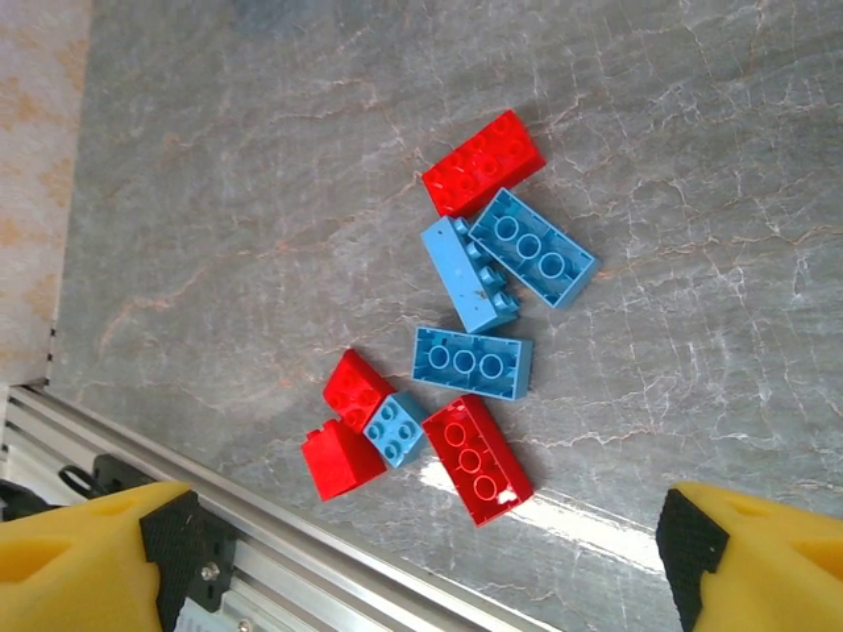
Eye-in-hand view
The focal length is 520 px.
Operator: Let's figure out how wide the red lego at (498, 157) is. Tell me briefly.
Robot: It measures about 33 millimetres.
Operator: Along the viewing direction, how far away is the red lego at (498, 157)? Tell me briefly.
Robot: 279 millimetres.
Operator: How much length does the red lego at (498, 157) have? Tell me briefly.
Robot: It's about 63 millimetres long.
